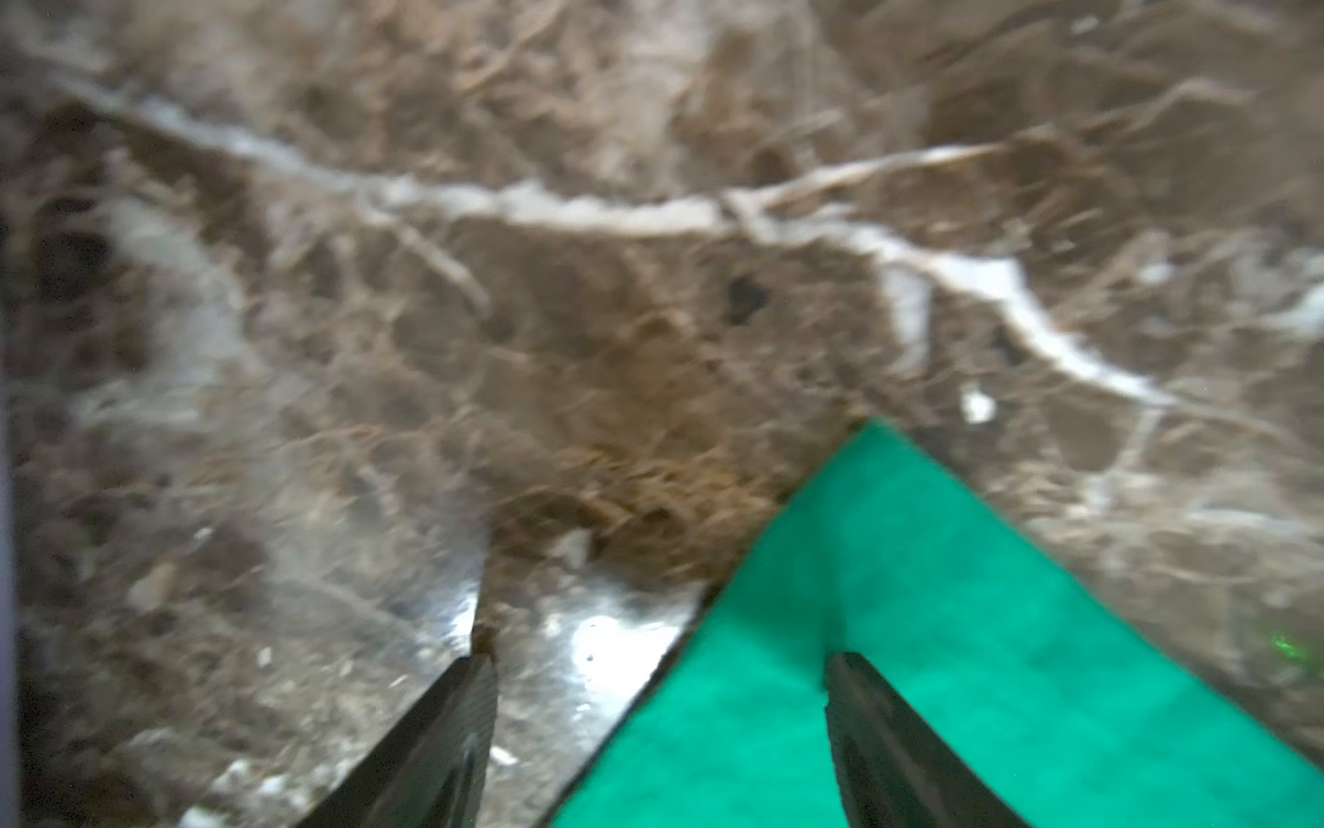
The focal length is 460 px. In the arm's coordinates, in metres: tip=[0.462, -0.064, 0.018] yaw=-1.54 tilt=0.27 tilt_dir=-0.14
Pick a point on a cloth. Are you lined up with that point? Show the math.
Cloth: pixel (889, 567)
Spot straight below the gripper: (656, 663)
Offset right in the image ≈ 0.048 m
Offset up in the image ≈ 0.021 m
Image right, in the arm's axes = (cos(yaw), sin(yaw)) = (cos(-1.54), sin(-1.54)) = (0.031, -1.000)
Image up, in the arm's axes = (-sin(yaw), cos(yaw)) = (1.000, 0.031)
Move = offset right × image right + offset up × image up = 0.048 × (0.031, -1.000) + 0.021 × (1.000, 0.031) = (0.022, -0.047) m
New position = tip + move = (0.462, -0.064) + (0.022, -0.047) = (0.484, -0.111) m
Distance to move = √(0.022² + (-0.047)²) = 0.052 m
Lined up (within 0.02 m)? 0.052 ≥ 0.02, so no
